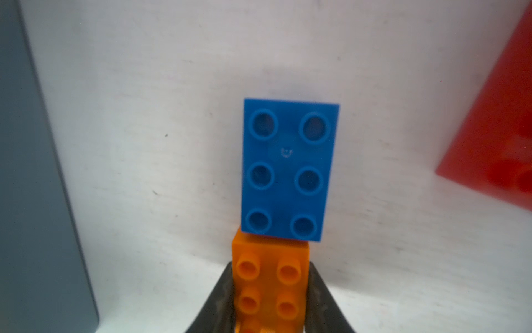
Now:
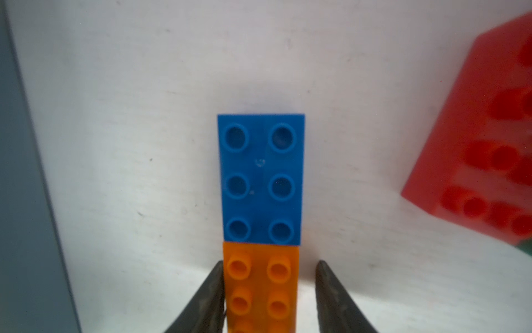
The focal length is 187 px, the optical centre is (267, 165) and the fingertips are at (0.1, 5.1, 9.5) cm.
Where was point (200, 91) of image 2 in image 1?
[219, 61]
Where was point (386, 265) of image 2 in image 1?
[414, 248]
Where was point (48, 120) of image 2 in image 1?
[57, 93]
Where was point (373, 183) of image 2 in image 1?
[405, 160]
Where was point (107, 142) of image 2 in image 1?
[120, 117]
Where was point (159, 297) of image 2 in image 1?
[174, 278]
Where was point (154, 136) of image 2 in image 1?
[169, 110]
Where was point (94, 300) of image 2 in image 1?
[110, 280]
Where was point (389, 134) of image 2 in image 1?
[427, 106]
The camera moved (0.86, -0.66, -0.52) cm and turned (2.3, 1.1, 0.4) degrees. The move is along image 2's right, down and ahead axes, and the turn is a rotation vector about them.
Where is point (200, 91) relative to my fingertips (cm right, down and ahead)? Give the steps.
Same point in image 1: (219, 61)
Lens distortion: small
Corrected for the turn = (219, 61) rotated by (-2.3, -1.1, -0.4) degrees = (216, 70)
Shift in y = 70 − 91 = -21 px
Pixels from centre = 70 − 165 = -95 px
Depth = (focal length × move down − pixels from centre × move ahead) ÷ shift = (187 × (-0.66) − (-95) × (-0.52)) ÷ (-21) = (-123.42 − 49.4) ÷ (-21) = -172.82 ÷ (-21) = 8.2 cm
Right of the camera ≈ -3.0 cm
Down from the camera ≈ -3.0 cm
Offset = (right, down, depth) − fingertips = (-3.0, -3.0, 8.2) − (0.1, 5.1, 9.5) = (-3.1, -8.1, -1.3) cm
Would closing now pinch that exact spot? no
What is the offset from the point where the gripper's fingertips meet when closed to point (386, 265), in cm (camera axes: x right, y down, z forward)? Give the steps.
Same point in image 1: (414, 248)
Lens distortion: small
Corrected for the turn = (414, 248) rotated by (-2.3, -1.1, -0.4) degrees = (412, 255)
Shift in x = 412 − 386 = 26 px
Pixels from centre = 412 − 267 = 145 px
Depth = (focal length × move right − pixels from centre × move ahead) ÷ shift = (187 × 0.86 − 145 × (-0.52)) ÷ 26 = (160.82 − (-75.4)) ÷ 26 = 236.22 ÷ 26 = 9.1 cm
Right of the camera ≈ 5.8 cm
Down from the camera ≈ 4.5 cm
Offset = (right, down, depth) − fingertips = (5.8, 4.5, 9.1) − (0.1, 5.1, 9.5) = (5.7, -0.6, -0.4) cm
Would closing now pinch that exact spot? no
